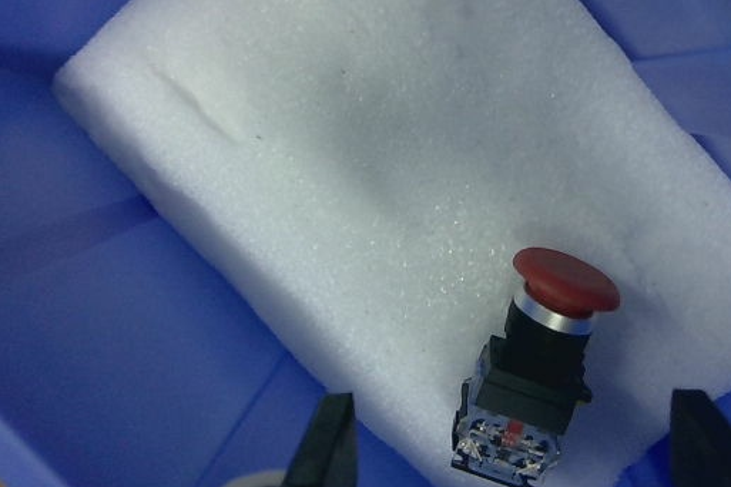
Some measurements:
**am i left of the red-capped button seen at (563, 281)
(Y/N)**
Y

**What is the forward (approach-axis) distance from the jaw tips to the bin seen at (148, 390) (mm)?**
The fingertips would come level with the bin seen at (148, 390) after a forward move of 27 mm.

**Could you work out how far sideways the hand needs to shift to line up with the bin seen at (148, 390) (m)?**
With respect to the gripper tips, the lateral displacement of the bin seen at (148, 390) is 0.101 m to the left.

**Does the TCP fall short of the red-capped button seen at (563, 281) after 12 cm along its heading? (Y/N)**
N

